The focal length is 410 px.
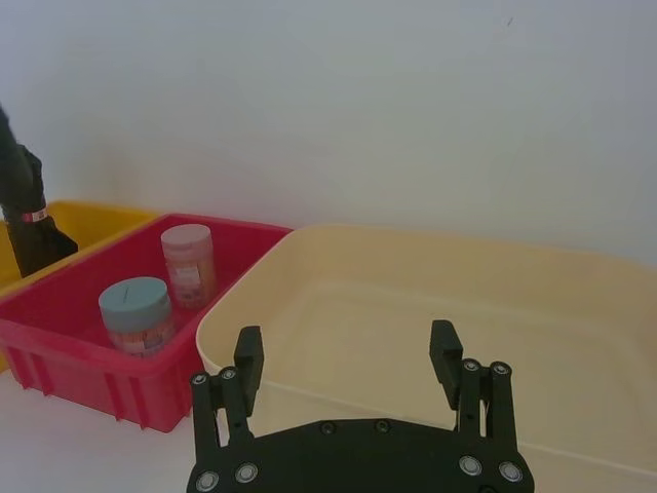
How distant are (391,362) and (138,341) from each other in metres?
0.219

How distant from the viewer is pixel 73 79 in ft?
1.656

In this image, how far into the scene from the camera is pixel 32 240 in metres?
0.457

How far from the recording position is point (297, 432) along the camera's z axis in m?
0.112

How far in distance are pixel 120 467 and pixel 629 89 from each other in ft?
1.689

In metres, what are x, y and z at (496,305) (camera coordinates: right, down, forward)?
(0.182, 0.064, 0.441)

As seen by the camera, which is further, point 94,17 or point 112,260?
point 94,17

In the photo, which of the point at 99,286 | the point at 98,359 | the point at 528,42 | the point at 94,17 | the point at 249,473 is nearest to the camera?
the point at 249,473

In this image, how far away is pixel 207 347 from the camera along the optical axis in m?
0.284

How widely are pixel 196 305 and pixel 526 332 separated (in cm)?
34.7

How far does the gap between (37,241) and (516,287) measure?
1.768 ft

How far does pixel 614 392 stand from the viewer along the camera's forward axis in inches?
13.49

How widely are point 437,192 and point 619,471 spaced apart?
0.308 metres

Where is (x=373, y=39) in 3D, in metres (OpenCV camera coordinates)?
(0.042, -0.204, 0.394)

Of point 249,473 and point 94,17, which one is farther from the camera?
point 94,17

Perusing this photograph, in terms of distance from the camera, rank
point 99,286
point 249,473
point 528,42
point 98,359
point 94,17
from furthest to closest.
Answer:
point 94,17 > point 99,286 > point 528,42 > point 98,359 > point 249,473

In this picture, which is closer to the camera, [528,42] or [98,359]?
[98,359]

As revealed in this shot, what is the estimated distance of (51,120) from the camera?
541 mm

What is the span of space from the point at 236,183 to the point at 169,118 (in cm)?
11.2

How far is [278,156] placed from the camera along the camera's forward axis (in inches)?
18.68

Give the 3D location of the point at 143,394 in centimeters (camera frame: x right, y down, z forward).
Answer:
(-13.1, 10.3, 28.0)

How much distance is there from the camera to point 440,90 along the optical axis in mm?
397

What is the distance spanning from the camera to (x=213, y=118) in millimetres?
476
